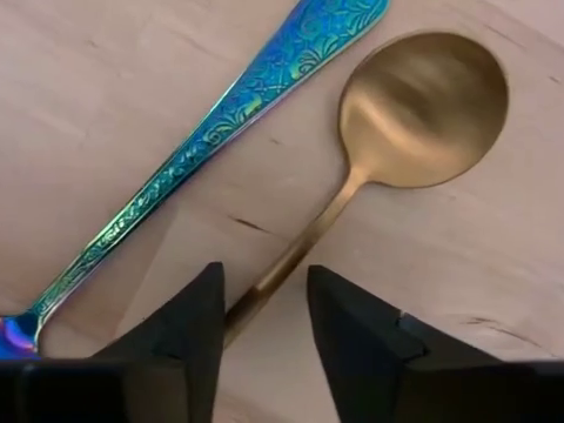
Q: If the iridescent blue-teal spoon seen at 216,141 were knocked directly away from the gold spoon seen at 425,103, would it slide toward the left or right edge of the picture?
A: left
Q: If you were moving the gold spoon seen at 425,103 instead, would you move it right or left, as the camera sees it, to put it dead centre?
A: left
